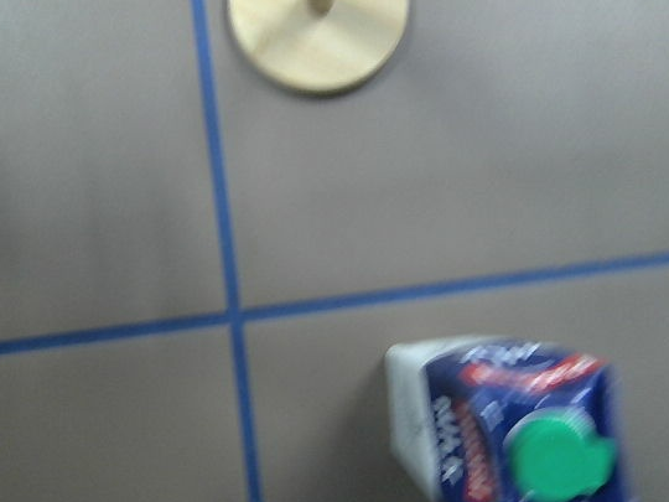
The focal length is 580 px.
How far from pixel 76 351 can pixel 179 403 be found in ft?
0.27

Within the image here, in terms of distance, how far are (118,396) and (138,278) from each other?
84mm

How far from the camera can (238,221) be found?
0.42 metres

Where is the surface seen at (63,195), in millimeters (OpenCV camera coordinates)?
(-195, -40, 410)

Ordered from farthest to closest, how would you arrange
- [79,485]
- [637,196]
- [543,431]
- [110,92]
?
[637,196] > [110,92] > [79,485] > [543,431]

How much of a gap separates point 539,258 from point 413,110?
0.15m

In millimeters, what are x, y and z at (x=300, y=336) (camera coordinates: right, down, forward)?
(-25, 62, 416)

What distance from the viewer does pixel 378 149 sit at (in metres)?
0.43

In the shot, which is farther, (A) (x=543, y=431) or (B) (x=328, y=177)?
(B) (x=328, y=177)

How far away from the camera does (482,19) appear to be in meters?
0.45

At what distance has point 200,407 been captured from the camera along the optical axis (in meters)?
0.41

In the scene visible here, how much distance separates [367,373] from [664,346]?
8.92 inches

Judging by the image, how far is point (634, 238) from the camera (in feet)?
1.46

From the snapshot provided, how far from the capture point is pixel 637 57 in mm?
459

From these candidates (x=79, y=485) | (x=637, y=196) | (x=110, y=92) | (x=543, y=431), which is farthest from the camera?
(x=637, y=196)

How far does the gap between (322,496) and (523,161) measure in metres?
0.29

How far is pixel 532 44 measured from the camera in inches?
17.81

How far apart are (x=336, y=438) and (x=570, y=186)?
0.26 m

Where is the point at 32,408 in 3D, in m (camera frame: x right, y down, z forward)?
(-0.212, 0.110, 0.395)

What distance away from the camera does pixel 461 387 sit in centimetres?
26.8

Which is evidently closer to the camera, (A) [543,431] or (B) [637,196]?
(A) [543,431]

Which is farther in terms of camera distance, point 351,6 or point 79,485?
point 351,6

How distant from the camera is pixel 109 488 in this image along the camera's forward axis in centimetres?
39.4
